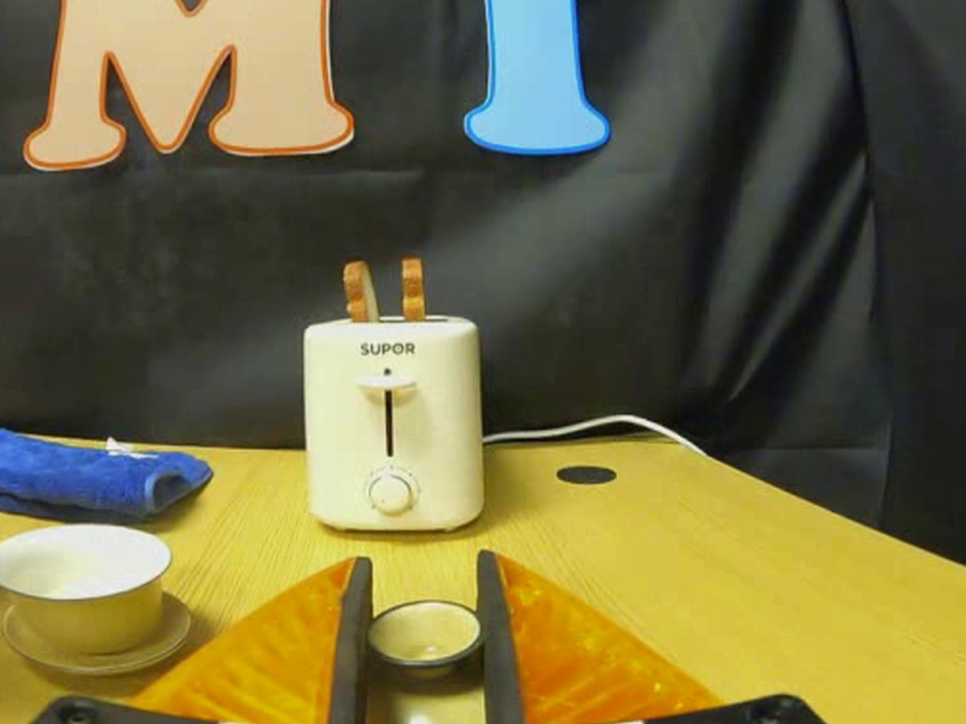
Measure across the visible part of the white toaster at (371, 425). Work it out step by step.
Physical size ≈ 12.8 cm
Edge pixels: (307, 427), (481, 422)
Apparent size = √((481 − 307)² + (427 − 422)²) = 174 px
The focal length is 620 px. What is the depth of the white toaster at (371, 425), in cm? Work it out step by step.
Distance from the camera = focal length × physical size ÷ apparent size = 620 × 12.8 ÷ 174 = 45.6 cm
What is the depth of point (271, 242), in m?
0.677
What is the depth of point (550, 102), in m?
0.685
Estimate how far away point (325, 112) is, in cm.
66.4
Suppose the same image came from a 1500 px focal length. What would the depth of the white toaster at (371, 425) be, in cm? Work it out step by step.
Distance from the camera = focal length × physical size ÷ apparent size = 1500 × 12.8 ÷ 174 = 110.3 cm
